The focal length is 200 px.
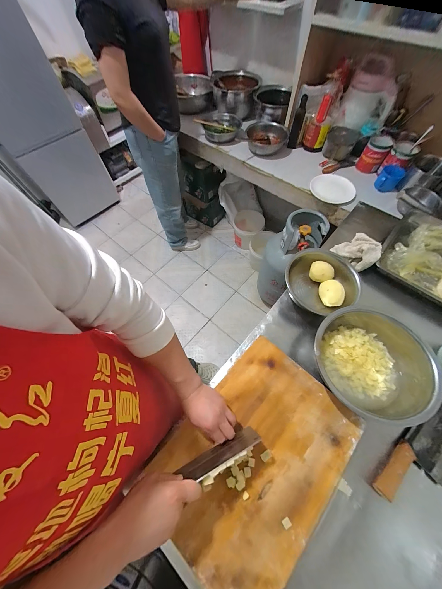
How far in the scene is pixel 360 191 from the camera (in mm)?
967

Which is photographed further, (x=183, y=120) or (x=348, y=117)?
(x=183, y=120)

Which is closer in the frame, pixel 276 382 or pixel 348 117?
pixel 276 382

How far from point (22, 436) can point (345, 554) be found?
1.986ft

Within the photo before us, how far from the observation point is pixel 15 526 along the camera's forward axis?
18.8cm

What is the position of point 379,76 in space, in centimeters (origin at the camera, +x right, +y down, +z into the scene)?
(66.1, -90.7, 85.0)

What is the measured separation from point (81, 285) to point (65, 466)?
199 mm

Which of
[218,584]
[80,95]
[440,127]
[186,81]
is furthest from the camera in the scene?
[80,95]

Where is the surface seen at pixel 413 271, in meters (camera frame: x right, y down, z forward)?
(0.617, -0.074, 0.652)

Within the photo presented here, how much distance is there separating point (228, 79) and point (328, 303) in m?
1.294

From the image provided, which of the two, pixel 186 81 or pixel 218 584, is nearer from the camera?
pixel 218 584

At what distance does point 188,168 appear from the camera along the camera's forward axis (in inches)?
57.23

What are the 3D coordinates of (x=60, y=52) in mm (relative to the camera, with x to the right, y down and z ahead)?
(-1028, -1559, 1311)

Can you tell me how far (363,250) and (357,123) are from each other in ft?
2.617

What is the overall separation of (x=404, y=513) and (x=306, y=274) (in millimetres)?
587

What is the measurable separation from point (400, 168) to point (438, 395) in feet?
3.143

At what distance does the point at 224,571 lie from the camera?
367 mm

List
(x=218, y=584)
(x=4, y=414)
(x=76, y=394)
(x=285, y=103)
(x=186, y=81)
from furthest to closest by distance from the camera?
(x=186, y=81) → (x=285, y=103) → (x=218, y=584) → (x=76, y=394) → (x=4, y=414)

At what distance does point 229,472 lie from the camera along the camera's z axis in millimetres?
433

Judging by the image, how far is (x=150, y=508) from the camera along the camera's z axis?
29.2 cm

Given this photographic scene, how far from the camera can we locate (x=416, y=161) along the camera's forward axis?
865 mm

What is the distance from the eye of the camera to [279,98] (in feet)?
3.429

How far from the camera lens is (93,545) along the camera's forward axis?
256 mm
